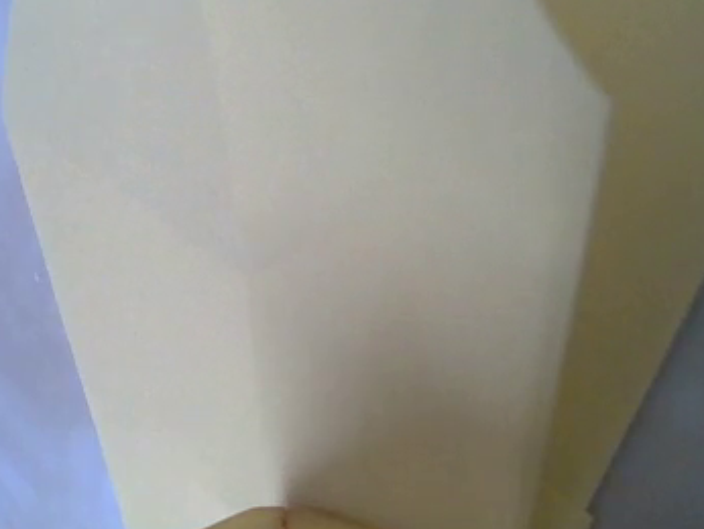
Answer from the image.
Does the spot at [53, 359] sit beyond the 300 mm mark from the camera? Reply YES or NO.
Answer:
NO
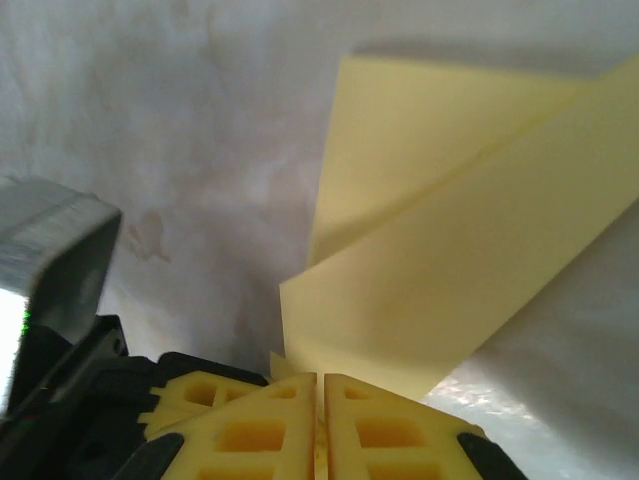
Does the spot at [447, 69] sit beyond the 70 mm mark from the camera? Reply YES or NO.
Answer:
YES
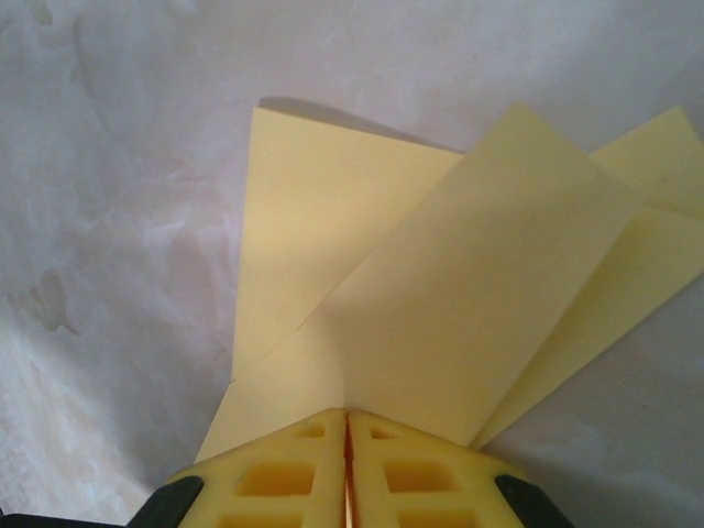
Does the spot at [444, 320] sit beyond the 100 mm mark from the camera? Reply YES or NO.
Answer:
NO
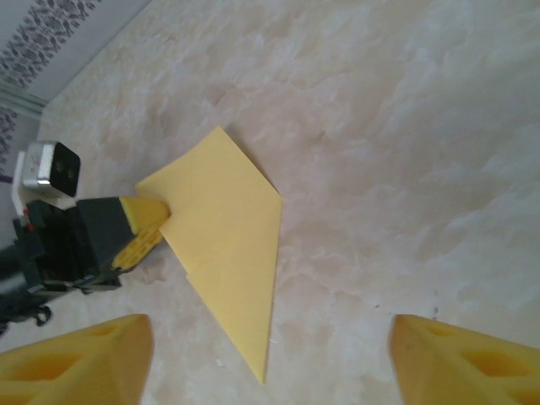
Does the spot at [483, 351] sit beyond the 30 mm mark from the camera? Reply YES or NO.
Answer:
YES
